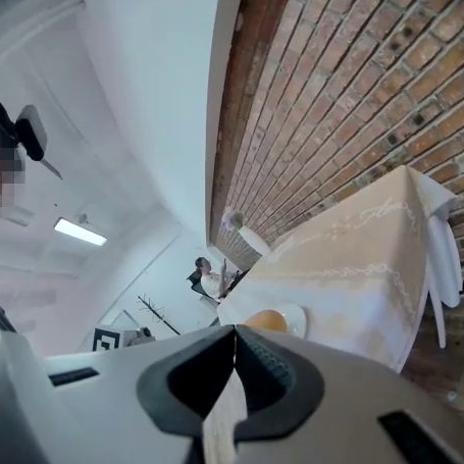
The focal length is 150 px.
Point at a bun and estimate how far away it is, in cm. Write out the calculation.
Pixel: (265, 320)
Edges: (249, 317), (286, 322)
Apparent size = √((286 − 249)² + (322 − 317)²) = 37 px
Real size ≈ 5.9 cm
Depth = focal length × real size / apparent size = 150 × 5.9 / 37 = 23.9 cm
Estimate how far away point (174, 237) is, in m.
3.684
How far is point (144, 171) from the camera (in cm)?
236.4
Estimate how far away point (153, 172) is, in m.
1.990
